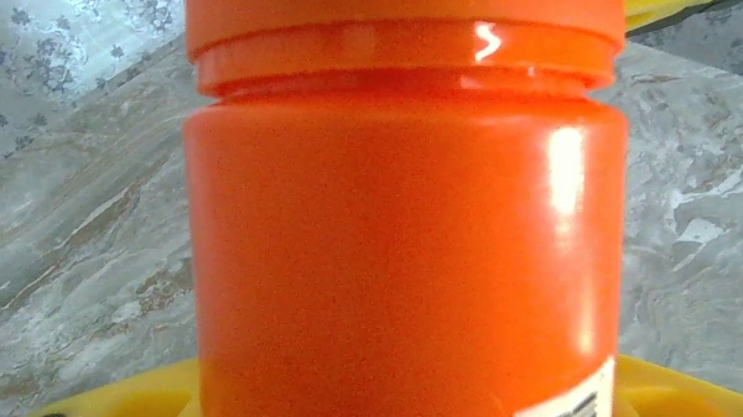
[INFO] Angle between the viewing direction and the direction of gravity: 38 degrees
